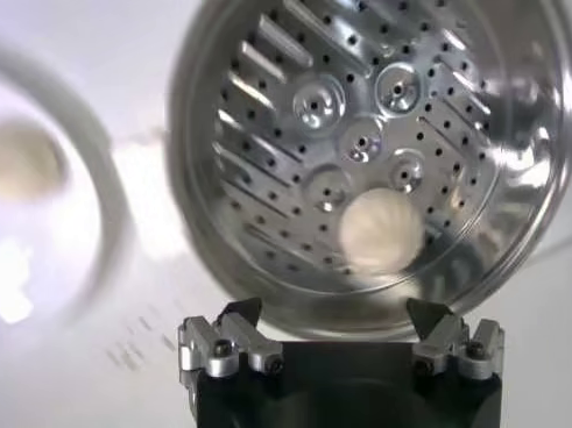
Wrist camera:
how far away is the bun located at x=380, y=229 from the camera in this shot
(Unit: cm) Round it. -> I'd say 32 cm.
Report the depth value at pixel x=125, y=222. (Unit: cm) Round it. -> Roughly 46 cm.
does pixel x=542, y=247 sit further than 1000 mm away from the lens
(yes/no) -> No.
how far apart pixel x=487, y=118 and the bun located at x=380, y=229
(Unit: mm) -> 143 mm
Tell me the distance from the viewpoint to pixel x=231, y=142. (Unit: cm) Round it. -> About 31 cm from the camera.
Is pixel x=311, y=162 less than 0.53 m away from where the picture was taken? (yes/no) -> Yes.
